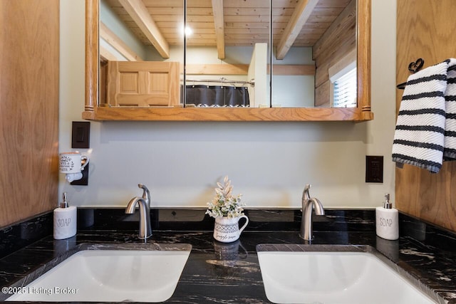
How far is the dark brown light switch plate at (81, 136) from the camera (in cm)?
105.4
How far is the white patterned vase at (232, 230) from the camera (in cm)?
91.5
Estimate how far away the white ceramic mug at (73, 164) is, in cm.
95.8
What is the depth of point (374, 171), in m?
1.051
